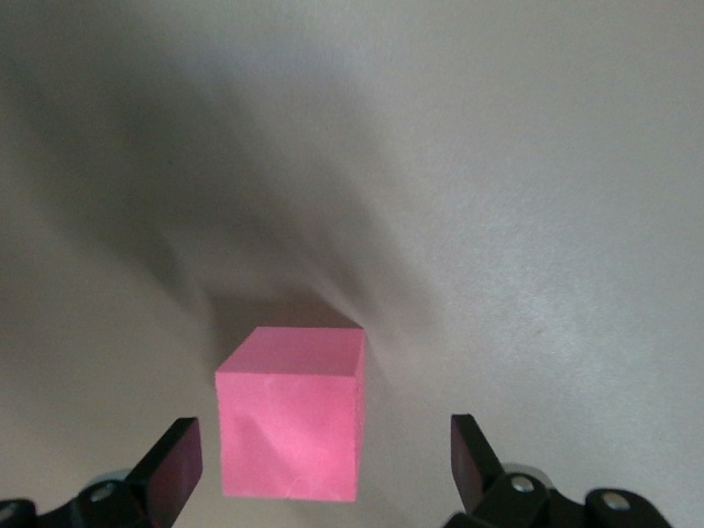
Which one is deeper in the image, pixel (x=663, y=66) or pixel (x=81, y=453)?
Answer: pixel (x=81, y=453)
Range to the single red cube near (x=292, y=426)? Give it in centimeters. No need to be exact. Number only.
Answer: 18
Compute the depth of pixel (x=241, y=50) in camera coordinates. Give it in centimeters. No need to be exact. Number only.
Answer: 21
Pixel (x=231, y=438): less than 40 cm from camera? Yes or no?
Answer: yes
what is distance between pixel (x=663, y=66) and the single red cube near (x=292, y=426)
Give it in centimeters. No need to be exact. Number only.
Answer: 23
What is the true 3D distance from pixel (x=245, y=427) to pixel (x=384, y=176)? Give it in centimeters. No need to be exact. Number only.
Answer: 13
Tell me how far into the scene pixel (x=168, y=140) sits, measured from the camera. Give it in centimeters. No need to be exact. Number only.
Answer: 22
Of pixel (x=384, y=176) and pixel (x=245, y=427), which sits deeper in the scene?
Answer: pixel (x=384, y=176)
